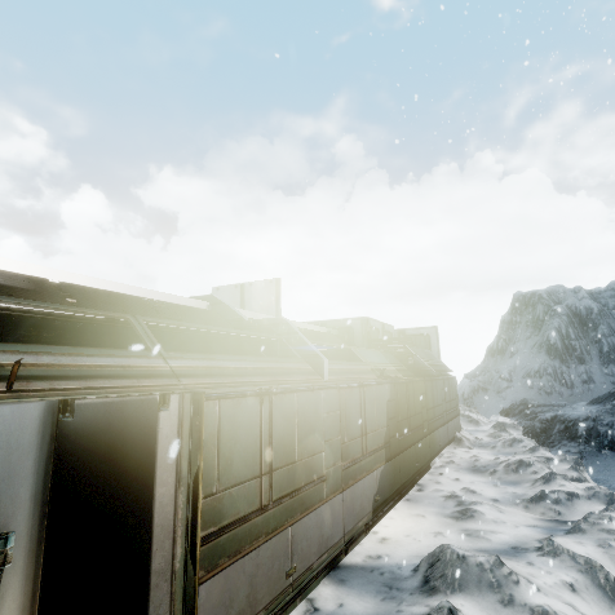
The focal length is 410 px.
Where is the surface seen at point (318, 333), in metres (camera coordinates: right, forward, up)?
(0.38, 13.29, -0.85)

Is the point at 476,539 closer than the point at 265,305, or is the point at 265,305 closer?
the point at 476,539

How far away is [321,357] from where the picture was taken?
791 cm

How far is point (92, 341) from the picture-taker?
9552 mm

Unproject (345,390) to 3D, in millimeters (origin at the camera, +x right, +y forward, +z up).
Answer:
(739, 7905, -1585)

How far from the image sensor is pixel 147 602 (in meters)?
3.88

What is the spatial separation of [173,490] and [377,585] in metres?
3.85

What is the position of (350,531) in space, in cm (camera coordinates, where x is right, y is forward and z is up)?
(79, 751, -399)

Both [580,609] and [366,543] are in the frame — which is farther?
[366,543]

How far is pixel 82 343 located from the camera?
30.7 feet

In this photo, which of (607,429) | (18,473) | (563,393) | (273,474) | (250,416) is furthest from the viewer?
(563,393)

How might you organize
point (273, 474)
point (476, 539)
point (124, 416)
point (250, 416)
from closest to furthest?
1. point (124, 416)
2. point (250, 416)
3. point (273, 474)
4. point (476, 539)

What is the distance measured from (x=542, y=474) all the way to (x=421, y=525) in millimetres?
5756

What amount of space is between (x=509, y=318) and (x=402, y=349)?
28299mm

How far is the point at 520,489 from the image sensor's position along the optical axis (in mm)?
11474

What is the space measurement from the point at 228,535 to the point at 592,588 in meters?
5.30

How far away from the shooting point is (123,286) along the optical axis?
7456 millimetres

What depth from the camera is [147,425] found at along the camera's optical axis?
4028 mm

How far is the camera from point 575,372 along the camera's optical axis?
99.6 feet

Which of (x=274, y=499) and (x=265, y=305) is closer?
(x=274, y=499)

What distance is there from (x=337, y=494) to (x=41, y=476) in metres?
5.25

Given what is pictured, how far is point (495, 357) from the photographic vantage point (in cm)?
3730

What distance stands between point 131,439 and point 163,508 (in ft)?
2.64
